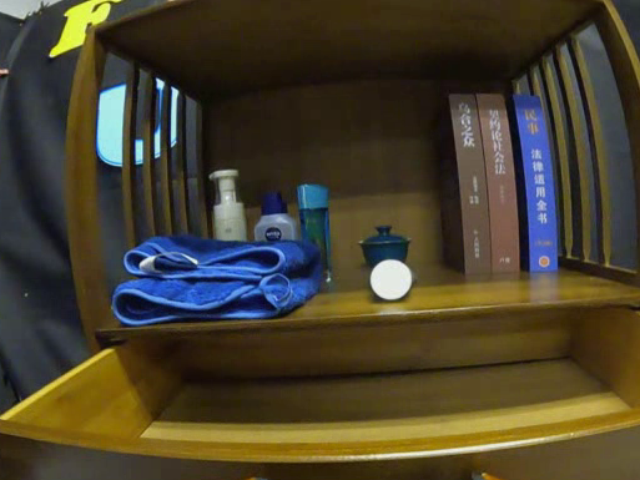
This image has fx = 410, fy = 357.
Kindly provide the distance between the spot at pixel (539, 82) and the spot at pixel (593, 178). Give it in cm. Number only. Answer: 23.3
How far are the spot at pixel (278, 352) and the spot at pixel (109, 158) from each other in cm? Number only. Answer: 86.6
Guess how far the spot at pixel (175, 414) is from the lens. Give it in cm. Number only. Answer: 38.2
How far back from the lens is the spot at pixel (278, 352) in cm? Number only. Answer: 45.1
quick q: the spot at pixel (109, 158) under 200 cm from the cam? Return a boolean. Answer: True
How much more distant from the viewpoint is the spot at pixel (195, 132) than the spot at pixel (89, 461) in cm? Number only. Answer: 53.2
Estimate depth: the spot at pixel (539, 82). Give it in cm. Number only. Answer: 51.4
